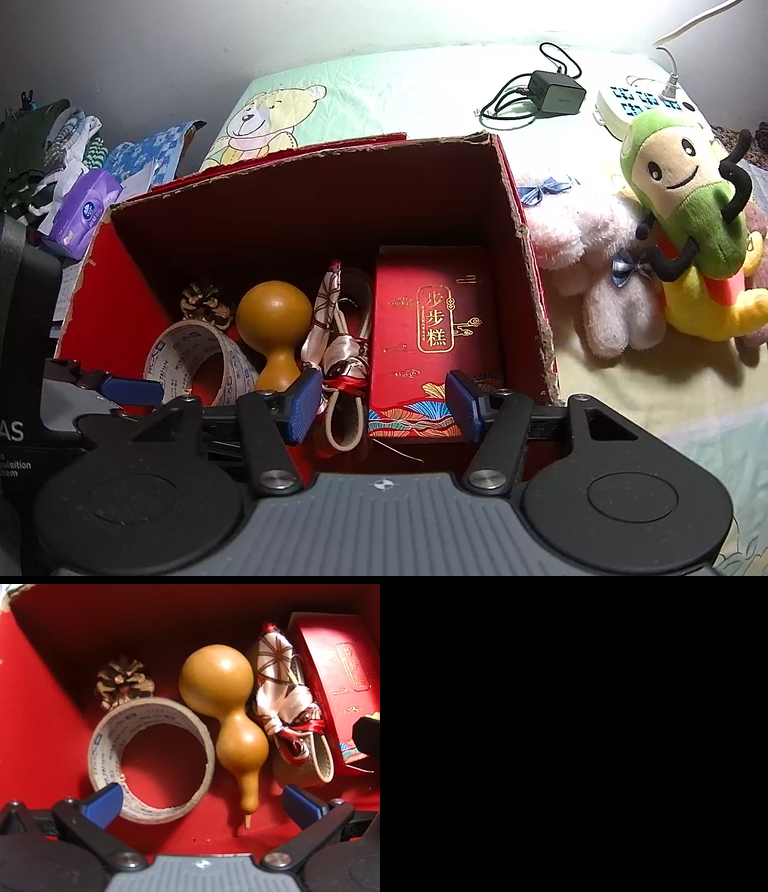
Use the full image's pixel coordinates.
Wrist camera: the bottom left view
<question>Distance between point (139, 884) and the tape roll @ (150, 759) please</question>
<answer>roughly 166 millimeters</answer>
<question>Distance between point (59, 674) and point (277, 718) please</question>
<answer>roughly 181 millimeters</answer>
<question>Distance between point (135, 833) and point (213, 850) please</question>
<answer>roughly 68 millimeters</answer>
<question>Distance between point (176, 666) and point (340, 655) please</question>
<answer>roughly 149 millimeters</answer>
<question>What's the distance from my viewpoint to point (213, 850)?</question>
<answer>Estimated at 188 millimeters.</answer>
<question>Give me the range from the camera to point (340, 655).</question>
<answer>About 178 millimeters from the camera.</answer>
